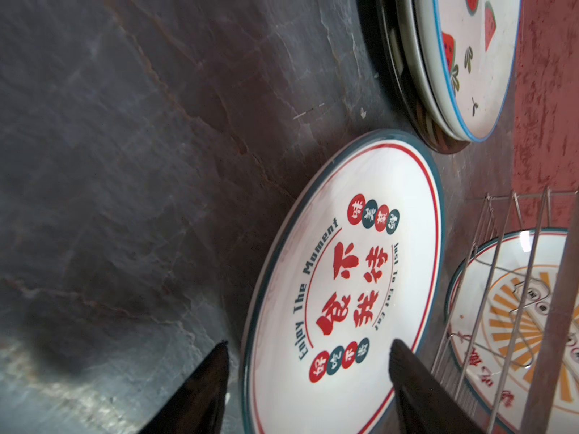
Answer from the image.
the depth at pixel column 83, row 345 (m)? ~0.096 m
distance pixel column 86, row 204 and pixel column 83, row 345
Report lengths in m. ~0.048 m
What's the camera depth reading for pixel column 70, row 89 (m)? ~0.084 m
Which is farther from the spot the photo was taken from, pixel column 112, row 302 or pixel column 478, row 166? pixel column 478, row 166
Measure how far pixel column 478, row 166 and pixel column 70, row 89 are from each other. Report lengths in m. ~0.408 m
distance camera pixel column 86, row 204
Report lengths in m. ~0.090 m
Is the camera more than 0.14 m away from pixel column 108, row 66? no
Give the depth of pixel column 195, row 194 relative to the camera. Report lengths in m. ~0.110 m
